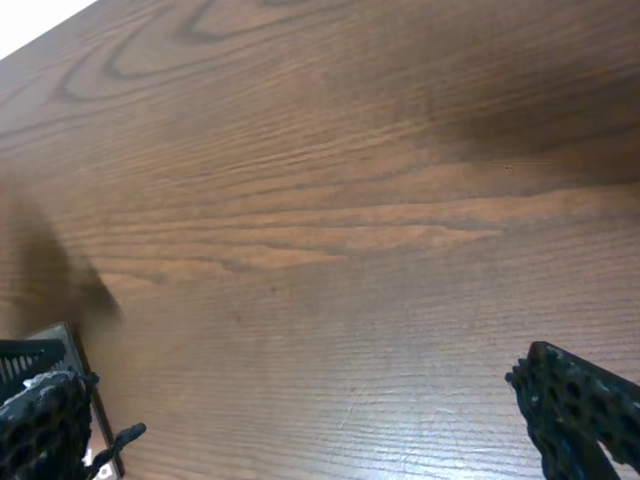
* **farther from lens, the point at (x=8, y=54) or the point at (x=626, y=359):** The point at (x=8, y=54).
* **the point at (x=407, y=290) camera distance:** 0.286 metres.
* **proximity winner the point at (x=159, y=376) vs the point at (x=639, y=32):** The point at (x=639, y=32).
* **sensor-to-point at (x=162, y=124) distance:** 0.407 metres.
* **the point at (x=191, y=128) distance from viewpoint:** 0.390 metres.
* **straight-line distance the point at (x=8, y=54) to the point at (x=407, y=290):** 0.625 metres.
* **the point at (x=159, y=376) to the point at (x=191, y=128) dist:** 0.222 metres.
